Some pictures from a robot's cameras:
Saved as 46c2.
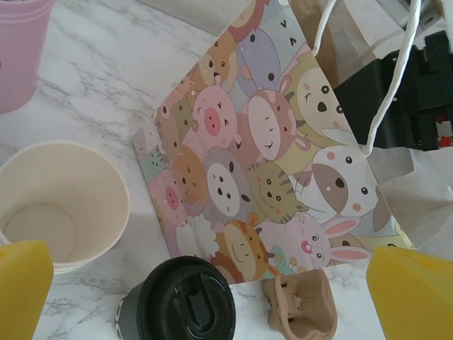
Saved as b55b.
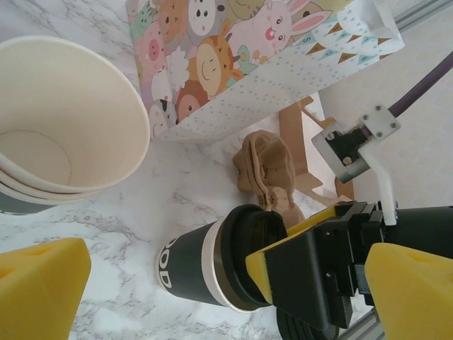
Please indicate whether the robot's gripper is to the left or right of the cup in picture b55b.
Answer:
right
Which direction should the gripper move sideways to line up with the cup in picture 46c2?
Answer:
left
